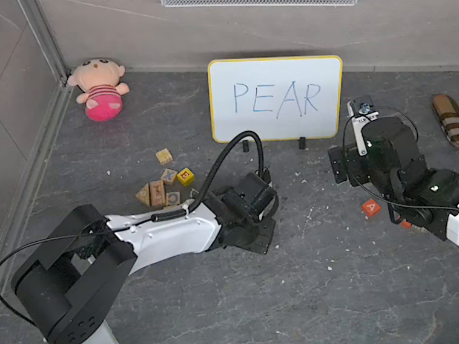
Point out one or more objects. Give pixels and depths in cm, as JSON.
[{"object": "pink plush doll", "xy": [99, 81], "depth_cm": 111.8}, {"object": "striped brown glasses case", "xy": [455, 126], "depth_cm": 107.9}]
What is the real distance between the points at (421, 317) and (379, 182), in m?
0.36
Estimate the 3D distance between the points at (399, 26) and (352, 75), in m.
0.18
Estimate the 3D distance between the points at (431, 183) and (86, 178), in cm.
75.9
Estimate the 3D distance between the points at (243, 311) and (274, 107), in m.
0.44
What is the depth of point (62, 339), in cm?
44.3
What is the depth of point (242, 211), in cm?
70.8
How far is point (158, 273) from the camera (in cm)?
88.0
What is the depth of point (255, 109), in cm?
102.8
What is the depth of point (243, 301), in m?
0.85
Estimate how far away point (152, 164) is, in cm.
104.3
